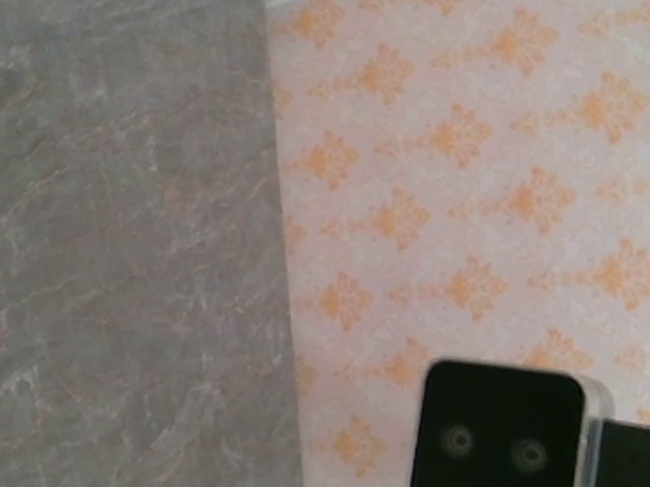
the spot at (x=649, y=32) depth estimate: 62.7 cm
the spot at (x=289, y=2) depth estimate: 72.9 cm
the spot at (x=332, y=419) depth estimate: 68.4 cm
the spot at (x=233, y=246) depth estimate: 54.2 cm
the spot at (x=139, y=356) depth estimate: 39.4 cm
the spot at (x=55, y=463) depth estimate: 31.3 cm
